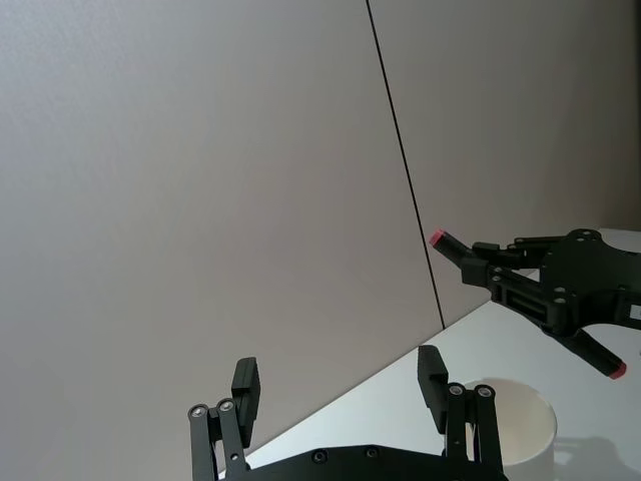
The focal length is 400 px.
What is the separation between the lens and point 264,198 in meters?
0.453

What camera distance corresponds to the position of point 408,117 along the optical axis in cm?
53.9

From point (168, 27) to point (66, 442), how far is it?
416 millimetres

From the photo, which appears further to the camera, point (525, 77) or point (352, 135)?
point (525, 77)

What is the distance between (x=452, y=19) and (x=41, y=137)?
0.527m

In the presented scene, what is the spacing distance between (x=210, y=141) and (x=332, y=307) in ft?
0.821

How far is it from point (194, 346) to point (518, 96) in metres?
0.606

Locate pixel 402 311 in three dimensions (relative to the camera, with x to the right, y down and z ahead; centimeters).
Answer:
(11.5, 11.0, 56.8)

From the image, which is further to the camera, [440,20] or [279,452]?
[440,20]

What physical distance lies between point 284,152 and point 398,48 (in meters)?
0.216

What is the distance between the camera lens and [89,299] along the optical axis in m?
0.376

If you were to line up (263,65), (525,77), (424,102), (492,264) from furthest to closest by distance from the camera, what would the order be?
(525,77), (424,102), (263,65), (492,264)

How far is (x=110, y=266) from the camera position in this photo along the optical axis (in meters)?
0.382

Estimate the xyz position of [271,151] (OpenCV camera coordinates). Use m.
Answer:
(-0.057, -0.094, 0.451)

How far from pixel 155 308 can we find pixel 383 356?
315 mm

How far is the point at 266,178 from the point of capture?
452mm

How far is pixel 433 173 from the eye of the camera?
1.867 feet

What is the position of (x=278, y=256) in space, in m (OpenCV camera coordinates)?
(-0.051, 0.025, 0.468)

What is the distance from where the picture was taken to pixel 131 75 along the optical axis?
376mm

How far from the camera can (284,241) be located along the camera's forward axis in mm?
470

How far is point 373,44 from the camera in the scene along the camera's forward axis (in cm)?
50.2

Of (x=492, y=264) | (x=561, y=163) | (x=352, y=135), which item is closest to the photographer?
(x=492, y=264)
